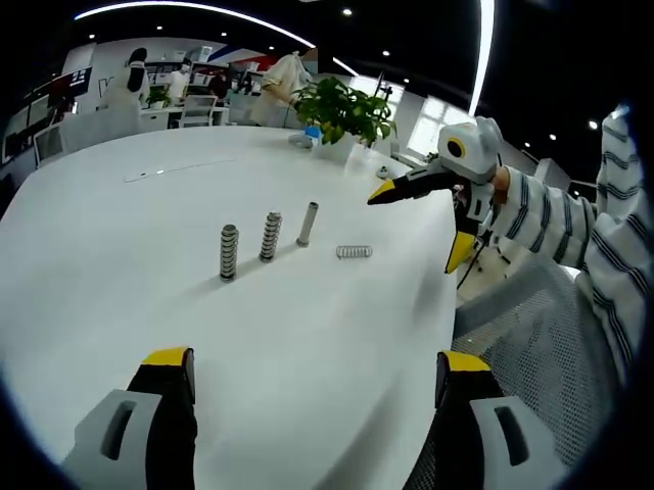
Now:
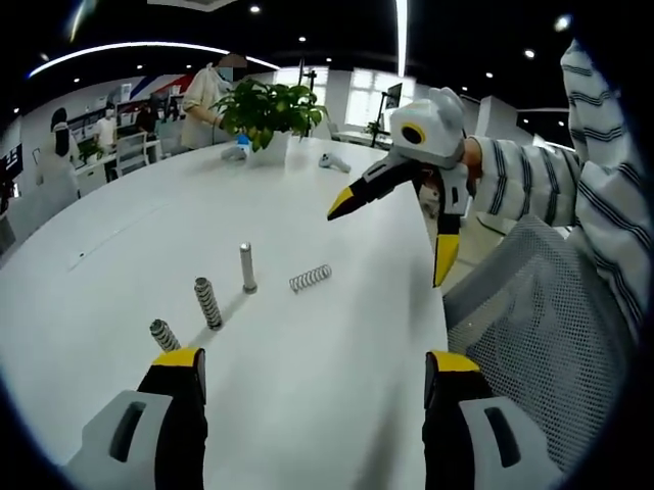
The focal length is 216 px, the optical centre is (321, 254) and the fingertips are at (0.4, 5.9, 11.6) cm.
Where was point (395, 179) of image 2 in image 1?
[433, 185]
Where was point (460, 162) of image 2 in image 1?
[489, 182]
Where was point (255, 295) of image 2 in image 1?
[305, 250]
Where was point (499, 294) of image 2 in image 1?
[502, 318]
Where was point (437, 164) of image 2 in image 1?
[470, 179]
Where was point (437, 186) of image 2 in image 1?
[466, 197]
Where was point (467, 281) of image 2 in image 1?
[478, 300]
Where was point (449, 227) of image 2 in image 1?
[467, 227]
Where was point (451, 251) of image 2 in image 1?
[466, 247]
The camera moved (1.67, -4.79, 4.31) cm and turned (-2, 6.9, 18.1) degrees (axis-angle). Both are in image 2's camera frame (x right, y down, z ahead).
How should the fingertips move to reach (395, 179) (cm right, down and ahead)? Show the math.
In image 1: (433, 185)
Lens distortion: too large to triangulate
Depth by eye ≈ 24.4 cm
Right of the camera ≈ 9.2 cm
Down from the camera ≈ -9.2 cm
From the fingertips = (right, down, depth) - fingertips = (9.2, -9.2, 24.4) - (0.4, 5.9, 11.6) = (8.8, -15.1, 12.8) cm
Would the fingertips close on that exact spot? no
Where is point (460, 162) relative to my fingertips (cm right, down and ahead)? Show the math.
In image 1: (489, 182)
Lens distortion: too large to triangulate
Depth by eye ≈ 18.6 cm
Right of the camera ≈ 15.2 cm
Down from the camera ≈ -10.0 cm
From the fingertips = (right, down, depth) - fingertips = (15.2, -10.0, 18.6) - (0.4, 5.9, 11.6) = (14.8, -15.9, 7.0) cm
Would the fingertips close on that exact spot? no
